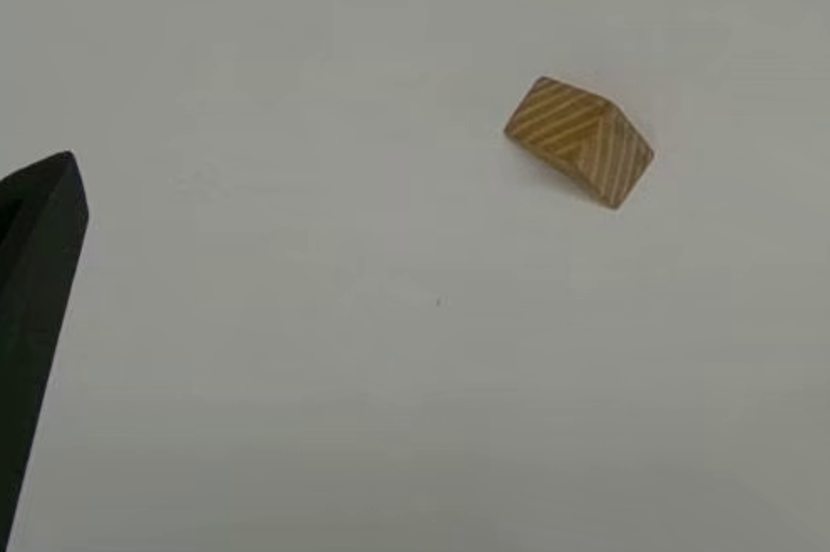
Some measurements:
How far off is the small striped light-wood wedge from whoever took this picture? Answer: 36.5 cm
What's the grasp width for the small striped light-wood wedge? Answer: 2.9 cm
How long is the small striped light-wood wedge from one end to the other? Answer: 4.8 cm
